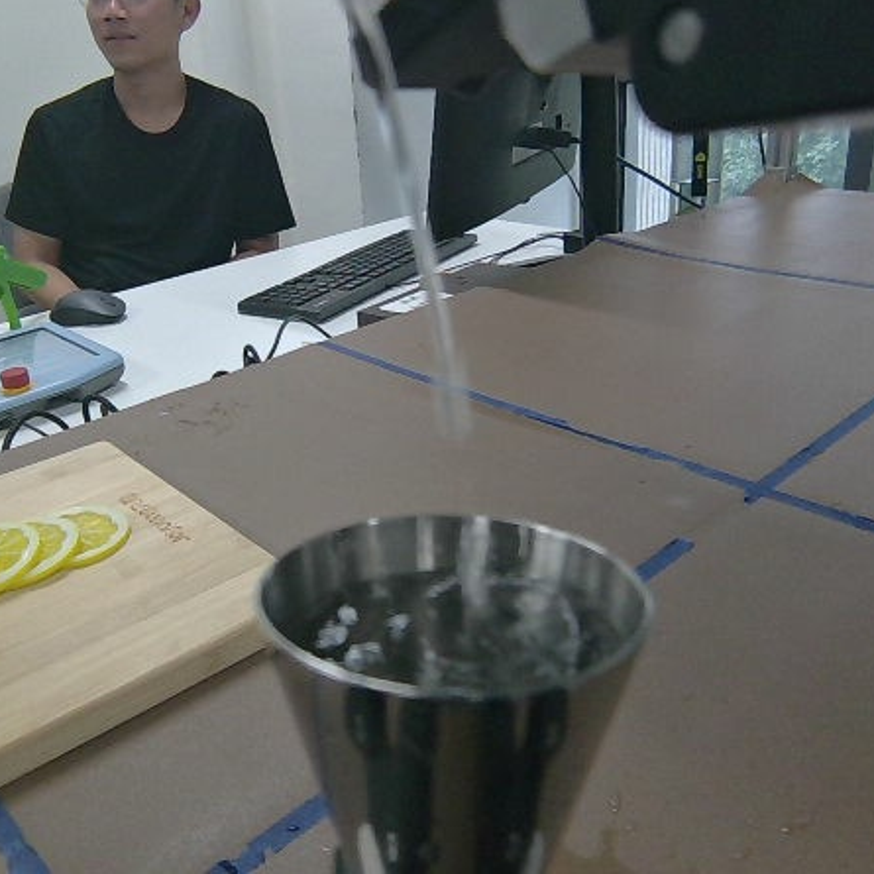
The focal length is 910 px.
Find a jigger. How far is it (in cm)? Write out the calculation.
Pixel: (456, 717)
Edge pixels: (287, 694), (621, 694)
Apparent size = 621 - 287 = 334 px
True size ≈ 3.9 cm
Depth = focal length × true size / apparent size = 910 × 3.9 / 334 = 10.6 cm
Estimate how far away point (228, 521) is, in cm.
51.8
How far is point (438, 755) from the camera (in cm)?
10.1
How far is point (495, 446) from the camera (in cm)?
57.9
